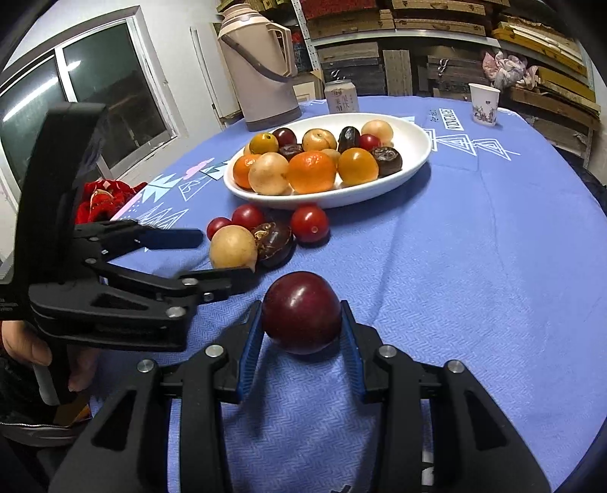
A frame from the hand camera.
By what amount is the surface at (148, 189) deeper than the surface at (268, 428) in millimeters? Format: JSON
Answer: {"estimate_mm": 339}
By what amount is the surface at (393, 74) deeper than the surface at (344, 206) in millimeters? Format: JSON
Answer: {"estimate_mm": 804}
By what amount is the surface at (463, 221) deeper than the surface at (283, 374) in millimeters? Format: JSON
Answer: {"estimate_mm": 45}
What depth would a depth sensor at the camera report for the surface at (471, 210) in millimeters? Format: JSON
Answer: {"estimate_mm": 167}
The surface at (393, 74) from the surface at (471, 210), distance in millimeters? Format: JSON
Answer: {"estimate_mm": 1357}
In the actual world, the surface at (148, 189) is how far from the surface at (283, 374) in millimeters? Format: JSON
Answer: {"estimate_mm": 502}
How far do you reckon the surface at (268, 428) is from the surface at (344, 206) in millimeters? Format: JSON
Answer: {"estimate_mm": 172}
